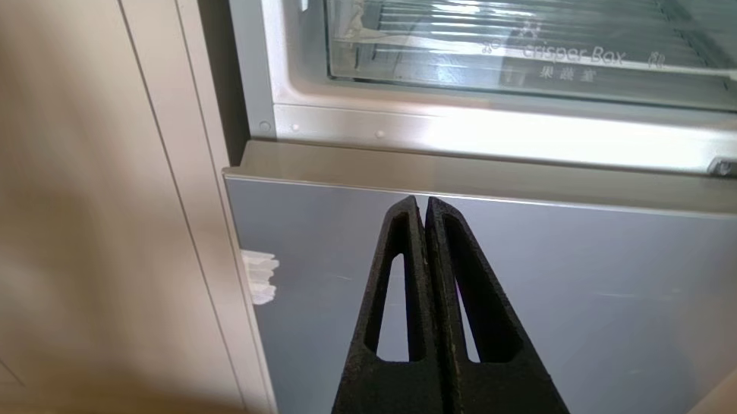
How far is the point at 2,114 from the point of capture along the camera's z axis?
53.8 centimetres

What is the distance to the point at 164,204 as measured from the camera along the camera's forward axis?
0.609m

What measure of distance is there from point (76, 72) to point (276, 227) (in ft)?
0.824

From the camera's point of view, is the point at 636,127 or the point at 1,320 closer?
the point at 636,127

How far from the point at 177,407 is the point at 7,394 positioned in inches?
14.07

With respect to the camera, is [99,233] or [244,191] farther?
[99,233]

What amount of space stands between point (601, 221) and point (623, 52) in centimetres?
17.0

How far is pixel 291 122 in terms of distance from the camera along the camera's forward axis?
0.495 metres

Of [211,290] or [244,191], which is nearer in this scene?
[244,191]

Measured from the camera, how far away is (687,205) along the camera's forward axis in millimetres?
448

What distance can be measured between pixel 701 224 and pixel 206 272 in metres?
0.595

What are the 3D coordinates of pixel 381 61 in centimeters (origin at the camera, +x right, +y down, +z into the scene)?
(1.3, -14.7, 50.3)

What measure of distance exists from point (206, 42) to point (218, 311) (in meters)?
0.426

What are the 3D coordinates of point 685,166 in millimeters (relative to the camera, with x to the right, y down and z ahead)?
(318, -41, 481)

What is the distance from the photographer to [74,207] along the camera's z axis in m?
0.625

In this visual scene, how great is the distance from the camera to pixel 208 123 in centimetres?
52.6

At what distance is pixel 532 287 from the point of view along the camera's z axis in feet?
1.714

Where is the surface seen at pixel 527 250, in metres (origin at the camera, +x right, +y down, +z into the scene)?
(0.160, 0.044, 0.486)

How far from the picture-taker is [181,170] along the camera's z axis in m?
0.571

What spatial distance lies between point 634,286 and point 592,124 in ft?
0.596

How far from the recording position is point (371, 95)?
48.2 centimetres
